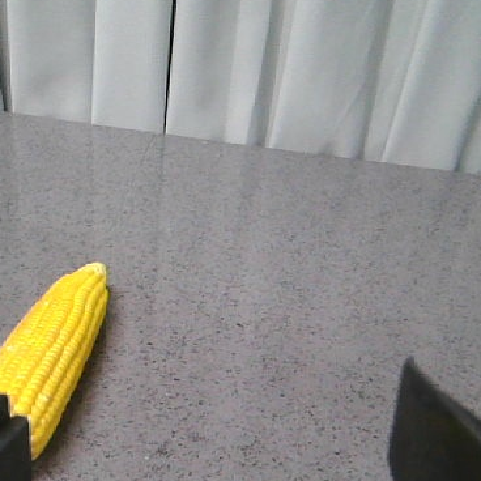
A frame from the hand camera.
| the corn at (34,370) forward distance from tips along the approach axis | 21 centimeters. |
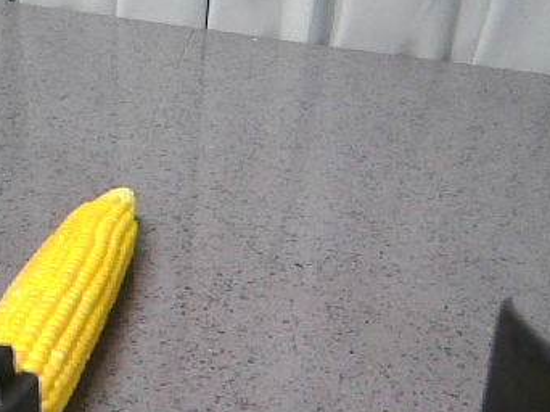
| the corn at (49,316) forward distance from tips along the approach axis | 22 centimeters. |
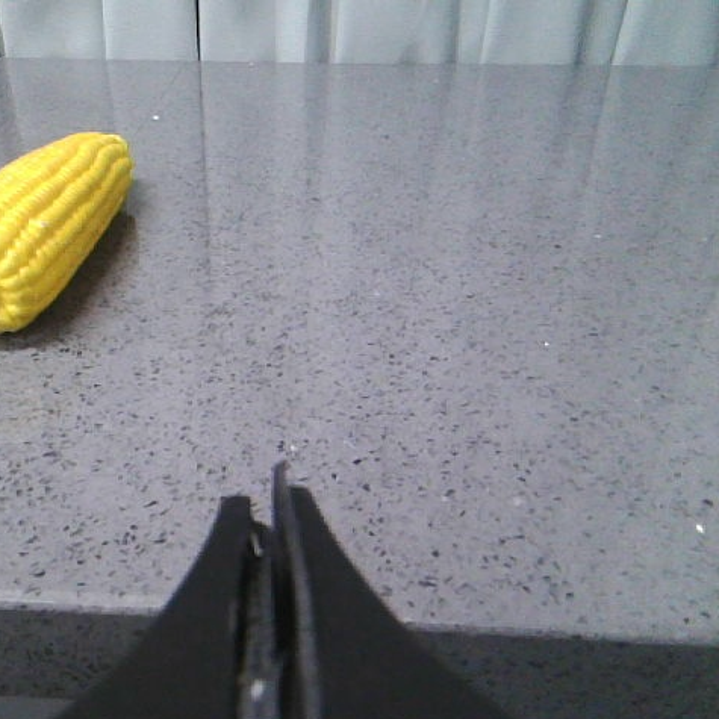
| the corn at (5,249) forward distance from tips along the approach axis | 16 centimeters. |
